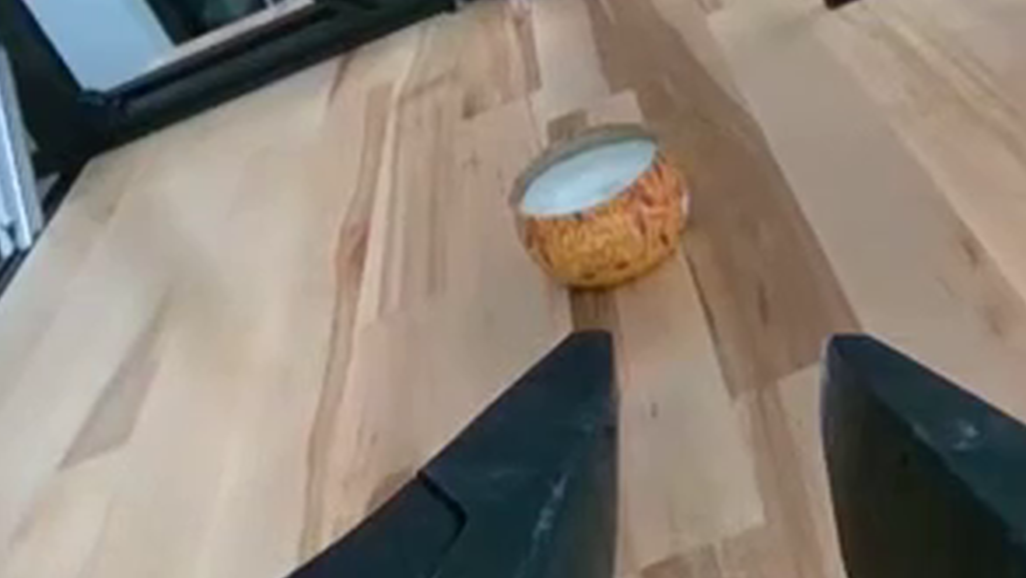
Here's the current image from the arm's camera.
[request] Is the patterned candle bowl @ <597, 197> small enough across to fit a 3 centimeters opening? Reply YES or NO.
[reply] NO
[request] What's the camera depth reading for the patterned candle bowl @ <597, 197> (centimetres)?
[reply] 39.0 centimeters
